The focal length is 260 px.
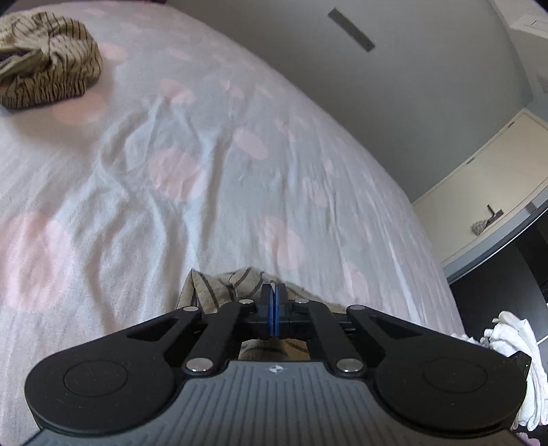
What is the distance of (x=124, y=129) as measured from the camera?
0.713 ft

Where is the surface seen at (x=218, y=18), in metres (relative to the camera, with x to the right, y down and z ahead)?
(-0.418, -1.528, 1.343)

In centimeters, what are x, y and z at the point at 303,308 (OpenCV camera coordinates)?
(1.2, 3.2, 10.2)

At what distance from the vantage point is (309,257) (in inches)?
12.49

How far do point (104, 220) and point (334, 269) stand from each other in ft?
0.924

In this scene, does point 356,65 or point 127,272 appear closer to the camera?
point 127,272

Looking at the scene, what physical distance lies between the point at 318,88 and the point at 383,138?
2.405ft

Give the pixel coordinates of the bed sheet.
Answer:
[206,172]

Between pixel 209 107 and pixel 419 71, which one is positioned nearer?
pixel 209 107

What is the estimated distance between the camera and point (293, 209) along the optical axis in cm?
35.5

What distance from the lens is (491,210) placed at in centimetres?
163.2

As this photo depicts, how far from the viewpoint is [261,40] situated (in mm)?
1489

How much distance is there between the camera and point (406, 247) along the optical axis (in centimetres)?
70.4

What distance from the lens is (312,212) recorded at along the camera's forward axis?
39.0 centimetres

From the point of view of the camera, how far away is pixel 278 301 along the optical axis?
0.111 meters

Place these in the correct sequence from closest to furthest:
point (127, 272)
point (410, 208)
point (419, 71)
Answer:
point (127, 272)
point (410, 208)
point (419, 71)

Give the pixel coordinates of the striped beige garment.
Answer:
(223, 292)

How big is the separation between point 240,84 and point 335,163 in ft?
1.031

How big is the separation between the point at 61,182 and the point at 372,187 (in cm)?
82.2
